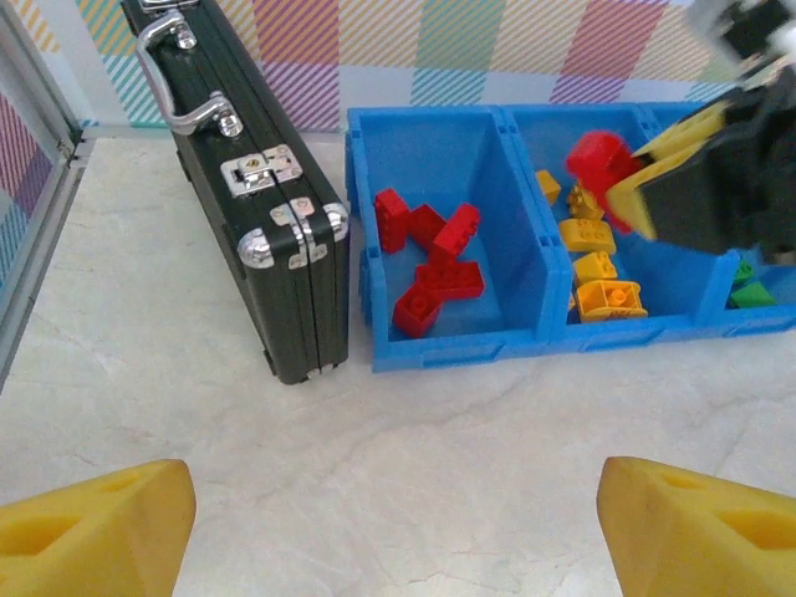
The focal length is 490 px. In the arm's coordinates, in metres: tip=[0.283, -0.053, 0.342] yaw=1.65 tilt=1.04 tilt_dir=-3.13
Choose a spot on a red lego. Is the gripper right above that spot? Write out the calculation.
Red lego: at (391, 208)
Spot straight below the gripper: (349, 583)
Gap right in the picture ≈ 0.026 m
Gap up in the picture ≈ 0.307 m
Picture right, in the arm's axes = (cos(yaw), sin(yaw)) = (cos(1.65), sin(1.65)) = (-0.079, 0.997)
Picture up, in the arm's axes = (-sin(yaw), cos(yaw)) = (-0.997, -0.079)
Move = gap right × picture right + gap up × picture up = 0.026 × (-0.079, 0.997) + 0.307 × (-0.997, -0.079) = (-0.308, 0.002) m
New position = tip + move = (0.283, -0.053) + (-0.308, 0.002) = (-0.025, -0.051) m
Length of the move = √((-0.308)² + 0.002²) = 0.308 m
Lined up (within 0.02 m)? 0.308 ≥ 0.02, so no
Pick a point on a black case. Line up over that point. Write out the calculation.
Black case: at (277, 218)
Spot straight below the gripper: (349, 583)
Gap right in the picture ≈ -0.050 m
Gap up in the picture ≈ 0.160 m
Picture right, in the arm's axes = (cos(yaw), sin(yaw)) = (cos(1.65), sin(1.65)) = (-0.079, 0.997)
Picture up, in the arm's axes = (-sin(yaw), cos(yaw)) = (-0.997, -0.079)
Move = gap right × picture right + gap up × picture up = -0.050 × (-0.079, 0.997) + 0.160 × (-0.997, -0.079) = (-0.156, -0.062) m
New position = tip + move = (0.283, -0.053) + (-0.156, -0.062) = (0.127, -0.115) m
Length of the move = √((-0.156)² + (-0.062)²) = 0.168 m
Lined up already (within 0.02 m)? 0.168 ≥ 0.02, so no
